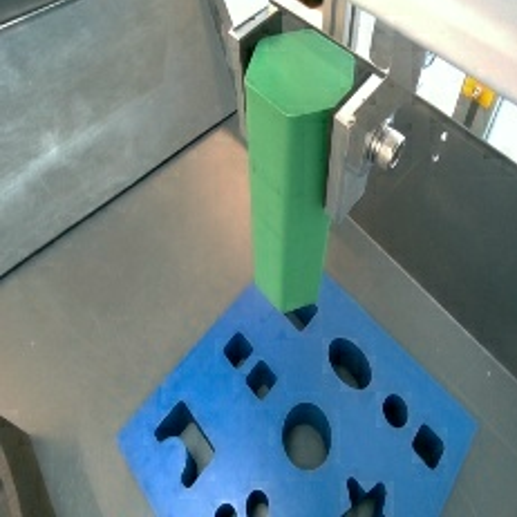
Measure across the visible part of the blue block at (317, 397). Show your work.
Physical size ≈ 27.7 cm
Endpoints: (151, 397), (450, 397)
Size in pixels = 450 − 151 = 299 px
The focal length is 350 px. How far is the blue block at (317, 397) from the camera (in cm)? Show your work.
Depth = focal length × physical size / size in pixels = 350 × 27.7 / 299 = 32.4 cm
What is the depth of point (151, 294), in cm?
43.1
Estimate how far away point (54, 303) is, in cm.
42.3
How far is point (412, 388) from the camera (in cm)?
32.4
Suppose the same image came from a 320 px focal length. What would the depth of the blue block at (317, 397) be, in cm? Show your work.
Depth = focal length × physical size / size in pixels = 320 × 27.7 / 299 = 29.6 cm
